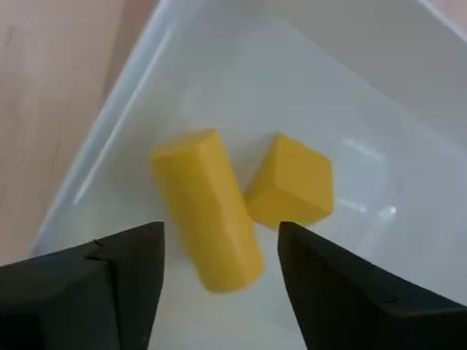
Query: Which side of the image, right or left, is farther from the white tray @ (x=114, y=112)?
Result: right
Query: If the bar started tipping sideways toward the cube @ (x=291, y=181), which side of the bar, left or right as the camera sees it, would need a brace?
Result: right
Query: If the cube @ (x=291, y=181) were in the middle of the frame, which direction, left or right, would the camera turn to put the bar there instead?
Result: left
